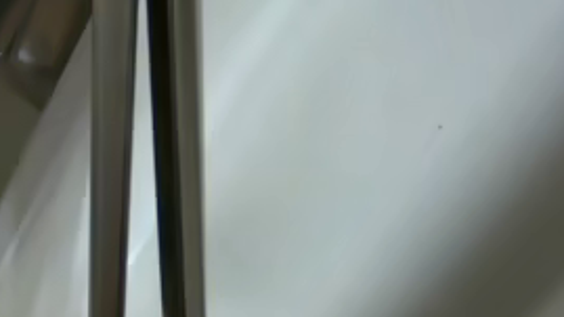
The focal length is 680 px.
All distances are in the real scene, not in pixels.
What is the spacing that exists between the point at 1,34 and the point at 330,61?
7.6 cm

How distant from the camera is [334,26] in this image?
0.453 feet

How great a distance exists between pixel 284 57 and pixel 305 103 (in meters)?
0.01

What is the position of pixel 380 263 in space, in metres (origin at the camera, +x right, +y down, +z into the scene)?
(0.020, 0.022, 0.147)

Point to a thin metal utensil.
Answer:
[175, 110]

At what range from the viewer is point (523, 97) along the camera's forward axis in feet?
0.44

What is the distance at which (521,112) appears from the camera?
5.34 inches

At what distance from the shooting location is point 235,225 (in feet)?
0.49

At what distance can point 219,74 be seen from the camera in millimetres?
143

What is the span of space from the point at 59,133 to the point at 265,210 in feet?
0.17

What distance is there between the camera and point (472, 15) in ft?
0.44

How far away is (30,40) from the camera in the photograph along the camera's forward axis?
15.1 cm

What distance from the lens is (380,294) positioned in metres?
0.15

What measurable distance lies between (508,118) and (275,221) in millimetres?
49

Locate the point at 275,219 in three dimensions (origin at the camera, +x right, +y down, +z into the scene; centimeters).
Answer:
(-0.2, 1.3, 14.9)
